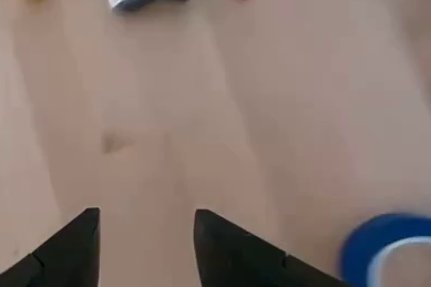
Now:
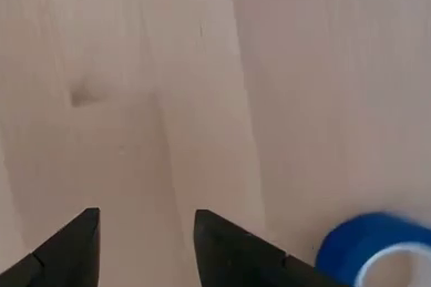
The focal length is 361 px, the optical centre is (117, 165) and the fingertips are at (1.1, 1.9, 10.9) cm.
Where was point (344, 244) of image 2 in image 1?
[360, 244]
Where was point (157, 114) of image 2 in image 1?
[171, 151]
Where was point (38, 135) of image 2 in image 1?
[80, 179]
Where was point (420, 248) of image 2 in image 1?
out of view
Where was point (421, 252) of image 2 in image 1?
out of view
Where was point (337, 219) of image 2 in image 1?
[352, 223]
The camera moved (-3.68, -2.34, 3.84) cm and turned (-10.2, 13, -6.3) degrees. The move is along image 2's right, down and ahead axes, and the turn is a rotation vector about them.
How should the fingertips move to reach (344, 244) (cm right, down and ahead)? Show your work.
Match in image 1: (360, 244)
Lens distortion: small
With the camera's turn undone = (360, 244) rotated by (10.2, -13, 6.3) degrees = (246, 192)
Shift in x = 246 − 344 = -98 px
Pixels from centre = 246 − 117 = 129 px
Depth = (focal length × move right − pixels from centre × move ahead) / shift = (361 × (-3.68) − 129 × 3.84) / (-98) = (-1328.48 − 495.36) / (-98) = -1823.84 / (-98) = 18.6 cm
Right of the camera ≈ 11.9 cm
Down from the camera ≈ 4.1 cm
From the fingertips = (right, down, depth) − fingertips = (11.9, 4.1, 18.6) − (1.1, 1.9, 10.9) = (10.8, 2.2, 7.7) cm
Would closing now pinch that exact spot? no
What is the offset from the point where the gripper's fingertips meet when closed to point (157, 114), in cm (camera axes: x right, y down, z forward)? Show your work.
Match in image 1: (171, 151)
Lens distortion: small
With the camera's turn undone = (171, 151) rotated by (10.2, -13, 6.3) degrees = (94, 87)
Shift in x = 94 − 157 = -63 px
Pixels from centre = 94 − 117 = -23 px
Depth = (focal length × move right − pixels from centre × move ahead) / shift = (361 × (-3.68) − (-23) × 3.84) / (-63) = (-1328.48 − (-88.32)) / (-63) = -1240.16 / (-63) = 19.7 cm
Right of the camera = (x − centre x) × depth / focal length = (157 − 117) × 19.7 / 361 = 2.2 cm
Down from the camera = (y − centre y) × depth / focal length = (114 − 165) × 19.7 / 361 = -2.8 cm
From the fingertips = (right, down, depth) − fingertips = (2.2, -2.8, 19.7) − (1.1, 1.9, 10.9) = (1.1, -4.7, 8.8) cm
Would closing now pinch that exact spot? no
